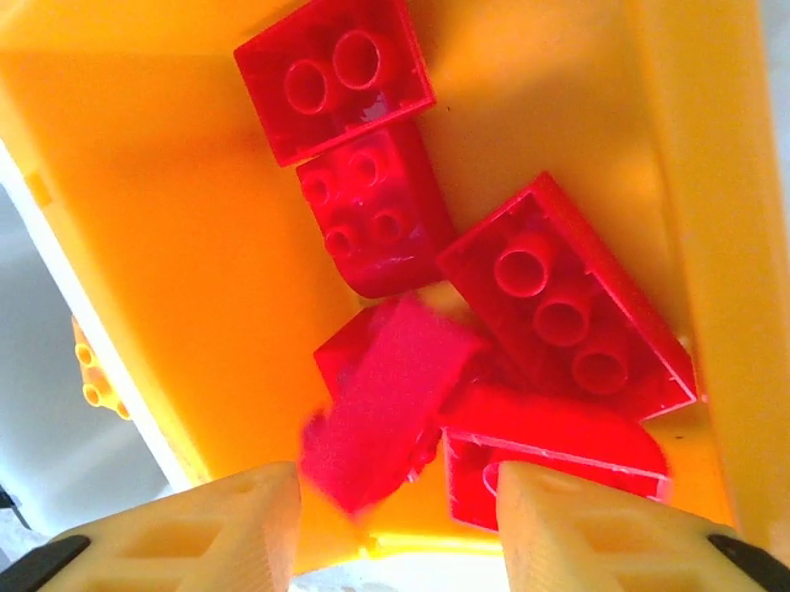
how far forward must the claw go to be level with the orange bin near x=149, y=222 0.037 metres
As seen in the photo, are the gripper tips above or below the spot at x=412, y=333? below
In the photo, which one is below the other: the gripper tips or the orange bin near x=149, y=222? the gripper tips
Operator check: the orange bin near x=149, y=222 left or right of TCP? left
